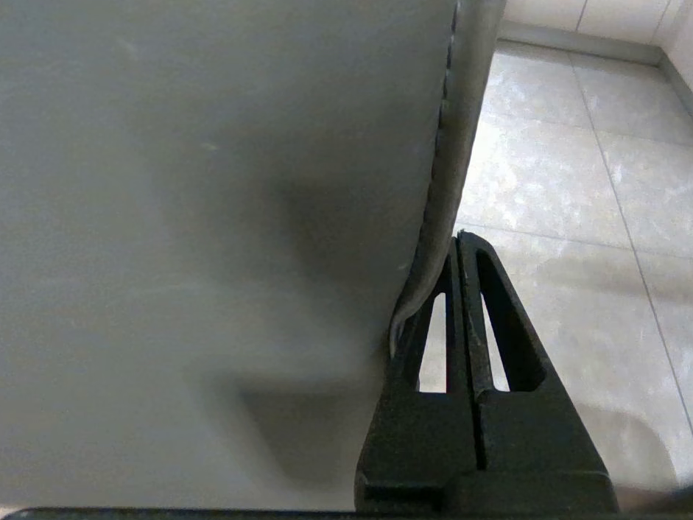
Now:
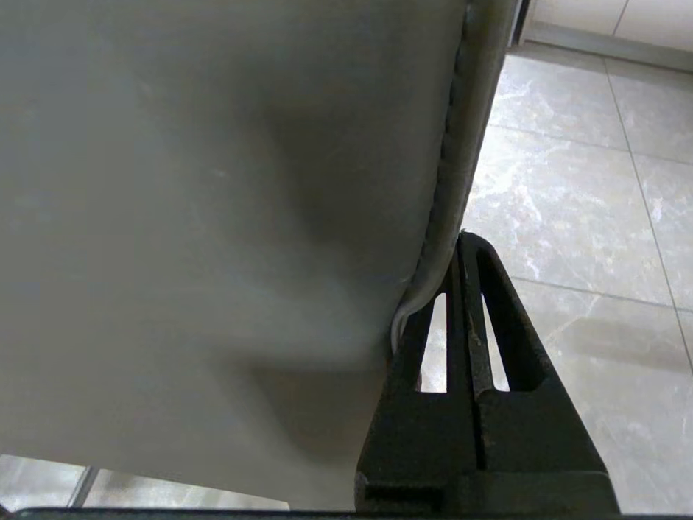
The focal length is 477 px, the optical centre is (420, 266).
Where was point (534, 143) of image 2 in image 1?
[508, 122]
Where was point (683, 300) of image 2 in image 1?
[640, 243]
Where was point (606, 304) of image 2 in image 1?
[574, 247]
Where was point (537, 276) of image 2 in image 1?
[514, 226]
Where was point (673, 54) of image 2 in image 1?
[630, 47]
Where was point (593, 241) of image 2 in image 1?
[562, 199]
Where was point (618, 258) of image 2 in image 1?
[584, 211]
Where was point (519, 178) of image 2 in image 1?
[496, 150]
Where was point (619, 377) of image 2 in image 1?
[586, 301]
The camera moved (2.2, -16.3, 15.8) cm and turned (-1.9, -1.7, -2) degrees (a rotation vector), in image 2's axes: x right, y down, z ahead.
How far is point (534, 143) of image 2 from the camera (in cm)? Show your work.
Match in image 1: (508, 122)
Lens distortion: small
Corrected for the turn = (508, 122) rotated by (1.9, 1.7, 2) degrees = (529, 107)
Shift in y = 107 − 143 = -36 px
Pixels from centre = 107 − 266 = -159 px
Depth = (focal length × move down − pixels from centre × move ahead) ÷ shift = (477 × (-16.3) − (-159) × 15.8) ÷ (-36) = (-7775.1 − (-2512.2)) ÷ (-36) = -5262.9 ÷ (-36) = 146.2 cm
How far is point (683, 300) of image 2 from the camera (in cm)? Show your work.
Match in image 1: (640, 243)
Lens distortion: small
Corrected for the turn = (640, 243) rotated by (1.9, 1.7, 2) degrees = (659, 235)
Shift in y = 235 − 300 = -65 px
Pixels from centre = 235 − 266 = -31 px
Depth = (focal length × move down − pixels from centre × move ahead) ÷ shift = (477 × (-16.3) − (-31) × 15.8) ÷ (-65) = (-7775.1 − (-489.8)) ÷ (-65) = -7285.3 ÷ (-65) = 112.1 cm
